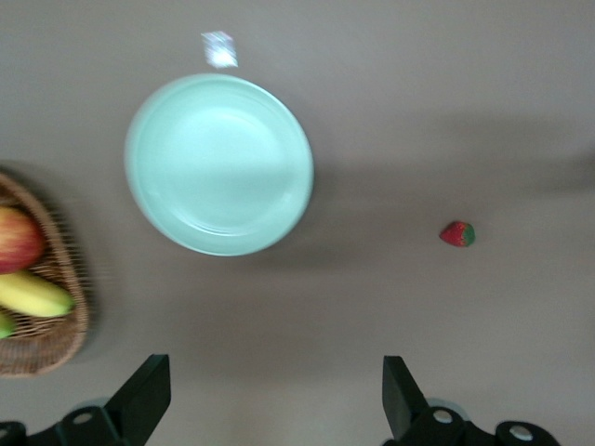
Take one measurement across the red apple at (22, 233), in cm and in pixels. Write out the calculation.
Real span: about 6.2 cm
Endpoints: (22, 213), (22, 268)
Apparent span = 268 - 213 = 55 px
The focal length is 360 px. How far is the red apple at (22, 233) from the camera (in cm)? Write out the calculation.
Depth = focal length * real span / apparent span = 360 * 6.2 / 55 = 40.6 cm
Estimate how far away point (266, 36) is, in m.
0.376
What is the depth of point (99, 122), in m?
0.400
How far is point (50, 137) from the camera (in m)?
0.404
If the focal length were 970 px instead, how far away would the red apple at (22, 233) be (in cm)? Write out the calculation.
Depth = focal length * real span / apparent span = 970 * 6.2 / 55 = 109.3 cm
